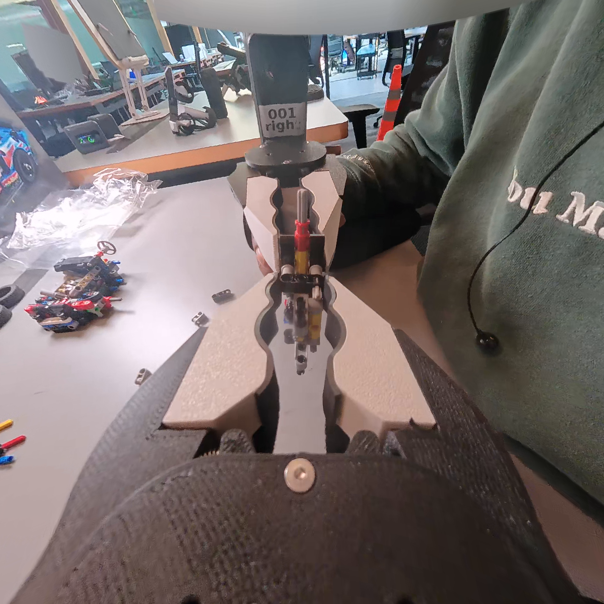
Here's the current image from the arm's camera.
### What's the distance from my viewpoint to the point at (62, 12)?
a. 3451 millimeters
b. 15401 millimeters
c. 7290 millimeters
a.

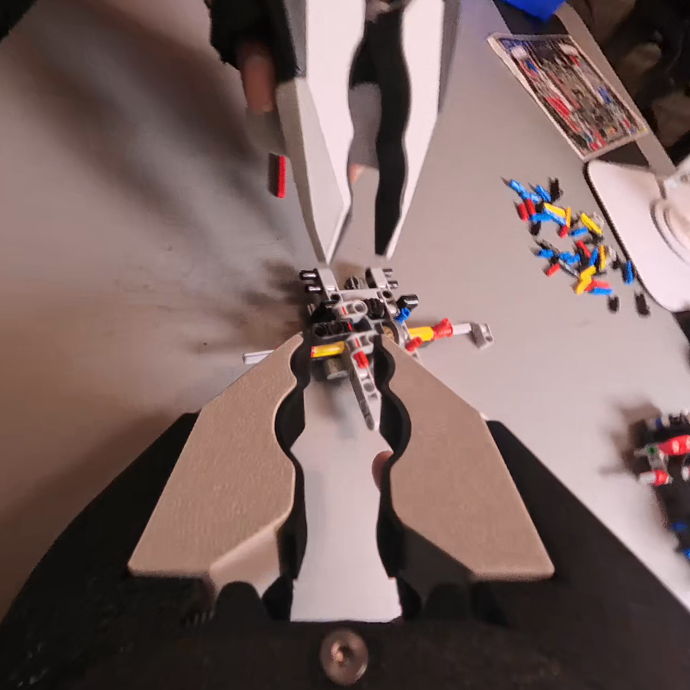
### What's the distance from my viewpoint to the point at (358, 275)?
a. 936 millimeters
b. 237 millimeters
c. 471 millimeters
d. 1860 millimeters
b.

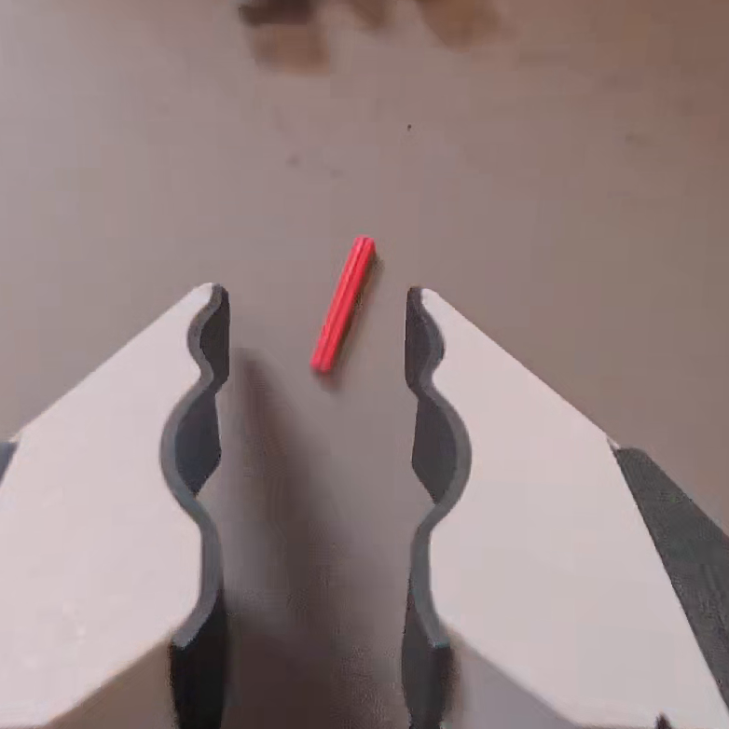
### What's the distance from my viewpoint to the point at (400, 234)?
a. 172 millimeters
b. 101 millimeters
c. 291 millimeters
a.

